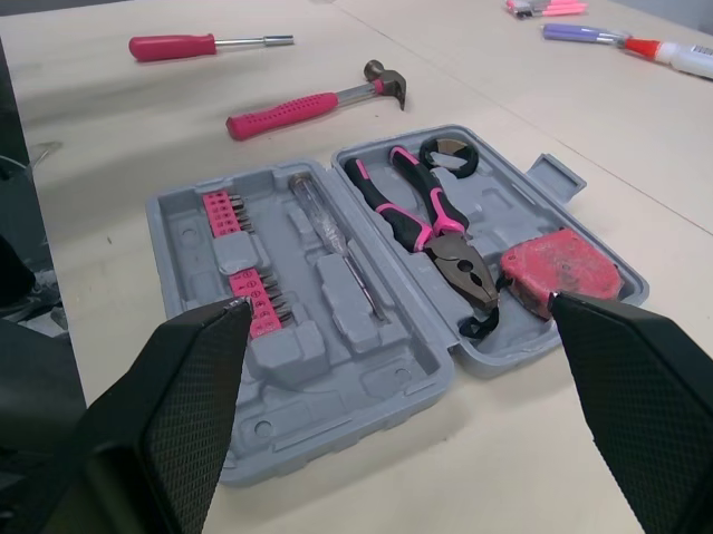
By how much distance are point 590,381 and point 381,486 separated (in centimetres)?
12.7

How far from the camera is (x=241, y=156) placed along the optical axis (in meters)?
0.358

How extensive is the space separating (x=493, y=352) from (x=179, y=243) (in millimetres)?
199

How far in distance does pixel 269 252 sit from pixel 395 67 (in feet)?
1.022

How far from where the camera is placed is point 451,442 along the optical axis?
0.647 ft

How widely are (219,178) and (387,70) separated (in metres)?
0.228

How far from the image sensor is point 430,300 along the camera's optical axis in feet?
0.785

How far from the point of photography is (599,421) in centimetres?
8.2

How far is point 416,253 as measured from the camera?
0.265 metres

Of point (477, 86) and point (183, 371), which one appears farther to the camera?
point (477, 86)

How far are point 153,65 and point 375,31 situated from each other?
272 millimetres

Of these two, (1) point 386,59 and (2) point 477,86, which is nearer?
(2) point 477,86

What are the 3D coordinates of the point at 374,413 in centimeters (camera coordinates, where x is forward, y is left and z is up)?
(19.5, -0.8, -6.5)

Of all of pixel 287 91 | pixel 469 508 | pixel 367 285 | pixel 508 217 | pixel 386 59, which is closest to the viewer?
pixel 469 508

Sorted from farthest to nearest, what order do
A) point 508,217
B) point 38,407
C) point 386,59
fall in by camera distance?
point 386,59
point 38,407
point 508,217

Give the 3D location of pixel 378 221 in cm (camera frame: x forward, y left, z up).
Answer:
(28.3, -1.4, 2.9)

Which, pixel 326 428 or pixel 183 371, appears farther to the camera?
pixel 326 428

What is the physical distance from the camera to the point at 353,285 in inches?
9.77

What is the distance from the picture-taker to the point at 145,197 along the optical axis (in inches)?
12.61

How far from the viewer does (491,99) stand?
434mm

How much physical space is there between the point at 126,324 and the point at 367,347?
5.31 inches

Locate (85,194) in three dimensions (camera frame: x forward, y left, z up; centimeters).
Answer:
(32.3, 20.0, 5.3)

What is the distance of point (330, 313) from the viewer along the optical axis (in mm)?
239
